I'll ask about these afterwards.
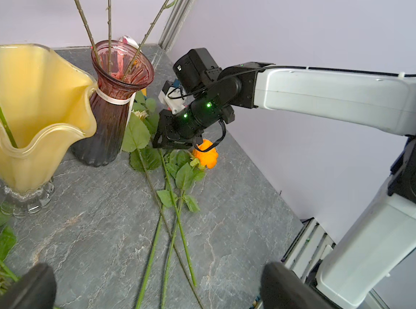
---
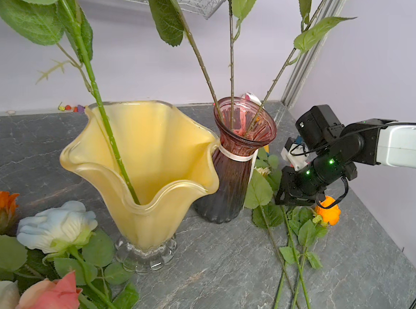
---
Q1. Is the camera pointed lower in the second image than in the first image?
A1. no

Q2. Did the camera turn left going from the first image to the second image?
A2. yes

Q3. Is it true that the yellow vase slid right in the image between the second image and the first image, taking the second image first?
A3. no

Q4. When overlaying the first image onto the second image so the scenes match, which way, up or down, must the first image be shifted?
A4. down

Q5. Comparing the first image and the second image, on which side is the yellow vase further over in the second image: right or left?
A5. right

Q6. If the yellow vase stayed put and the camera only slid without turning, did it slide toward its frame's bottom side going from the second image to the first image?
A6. yes

